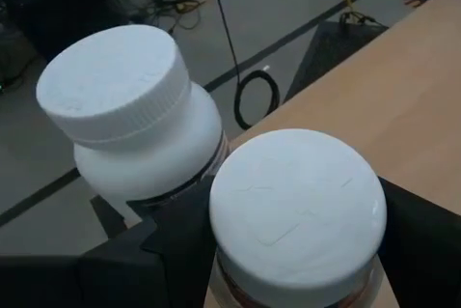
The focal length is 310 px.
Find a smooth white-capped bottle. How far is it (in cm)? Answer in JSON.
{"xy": [299, 213], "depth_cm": 8.0}
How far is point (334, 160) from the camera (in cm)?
8.8
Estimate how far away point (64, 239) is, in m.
1.34
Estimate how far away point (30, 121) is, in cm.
184.9
